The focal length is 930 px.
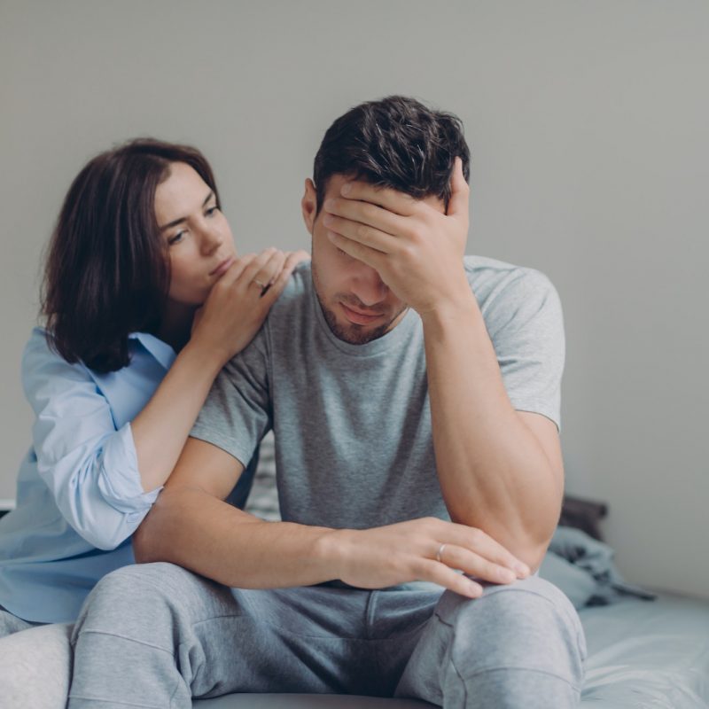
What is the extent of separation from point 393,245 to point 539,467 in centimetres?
36

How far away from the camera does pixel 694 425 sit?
2.51 meters

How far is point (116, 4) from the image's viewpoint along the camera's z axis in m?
3.09

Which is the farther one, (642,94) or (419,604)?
(642,94)

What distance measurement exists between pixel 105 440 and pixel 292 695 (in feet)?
1.70

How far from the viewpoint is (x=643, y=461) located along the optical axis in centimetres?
261

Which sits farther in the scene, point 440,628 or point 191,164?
point 191,164

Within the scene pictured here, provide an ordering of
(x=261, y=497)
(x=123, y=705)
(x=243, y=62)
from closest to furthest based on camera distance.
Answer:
(x=123, y=705) < (x=261, y=497) < (x=243, y=62)

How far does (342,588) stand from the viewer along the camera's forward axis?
56.5 inches

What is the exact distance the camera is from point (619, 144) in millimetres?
2543

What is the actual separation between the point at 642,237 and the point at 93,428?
64.6 inches

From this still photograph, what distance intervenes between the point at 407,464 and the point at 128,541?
527 mm

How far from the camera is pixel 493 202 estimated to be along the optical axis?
2.71 meters

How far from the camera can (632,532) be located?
8.70 ft

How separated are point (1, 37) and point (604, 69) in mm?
2037

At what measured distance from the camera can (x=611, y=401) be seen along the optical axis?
263cm

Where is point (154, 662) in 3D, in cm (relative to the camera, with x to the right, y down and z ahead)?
(-24, 37, 112)

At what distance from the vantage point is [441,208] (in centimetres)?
135

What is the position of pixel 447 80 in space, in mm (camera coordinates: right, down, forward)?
(271, -804, 2717)

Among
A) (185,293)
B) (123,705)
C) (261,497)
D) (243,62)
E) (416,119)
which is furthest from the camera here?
(243,62)

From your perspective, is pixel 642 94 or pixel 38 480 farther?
pixel 642 94

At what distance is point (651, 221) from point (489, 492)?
156 centimetres

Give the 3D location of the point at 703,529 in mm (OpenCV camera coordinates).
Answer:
(955, 479, 2539)
